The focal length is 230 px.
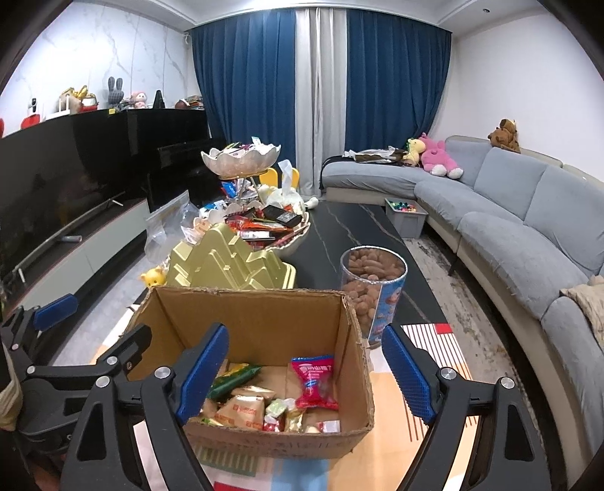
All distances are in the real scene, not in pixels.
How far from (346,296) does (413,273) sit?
38.0 centimetres

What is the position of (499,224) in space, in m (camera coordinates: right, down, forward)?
(0.905, -0.163, 0.792)

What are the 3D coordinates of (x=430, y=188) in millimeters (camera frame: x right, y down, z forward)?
(869, -497, 1402)

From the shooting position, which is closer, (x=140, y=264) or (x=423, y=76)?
(x=140, y=264)

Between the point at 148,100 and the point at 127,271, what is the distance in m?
1.666

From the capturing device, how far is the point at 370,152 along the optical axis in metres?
2.063

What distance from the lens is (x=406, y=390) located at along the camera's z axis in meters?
0.081

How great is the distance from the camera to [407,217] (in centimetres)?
151.1

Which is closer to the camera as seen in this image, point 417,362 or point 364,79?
point 417,362

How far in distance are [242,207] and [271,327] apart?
43.6 centimetres

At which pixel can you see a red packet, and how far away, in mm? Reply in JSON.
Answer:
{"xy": [314, 382], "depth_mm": 257}

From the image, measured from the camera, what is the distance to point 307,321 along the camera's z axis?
0.261 meters

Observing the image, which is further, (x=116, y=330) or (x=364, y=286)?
(x=116, y=330)

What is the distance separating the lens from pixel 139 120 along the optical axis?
48.01 inches

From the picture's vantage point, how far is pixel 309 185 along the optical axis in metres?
2.492

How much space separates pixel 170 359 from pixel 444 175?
7.492 ft

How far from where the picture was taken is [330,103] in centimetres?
209.2

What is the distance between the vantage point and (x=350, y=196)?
1.803 meters
